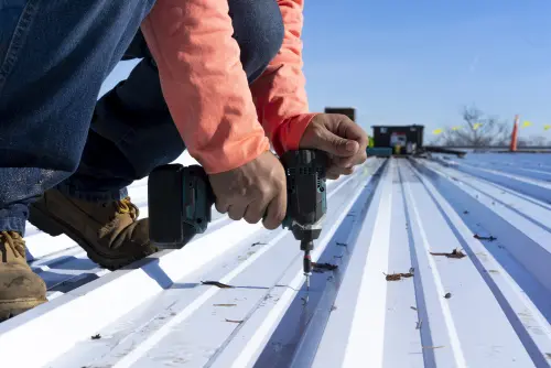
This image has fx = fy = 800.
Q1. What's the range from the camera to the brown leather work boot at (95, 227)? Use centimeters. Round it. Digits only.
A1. 128

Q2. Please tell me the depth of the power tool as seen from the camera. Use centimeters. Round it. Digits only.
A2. 113

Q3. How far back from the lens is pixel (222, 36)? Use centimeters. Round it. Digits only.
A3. 103

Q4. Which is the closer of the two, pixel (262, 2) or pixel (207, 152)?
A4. pixel (207, 152)

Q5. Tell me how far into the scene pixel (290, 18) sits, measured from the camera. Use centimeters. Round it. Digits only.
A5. 139

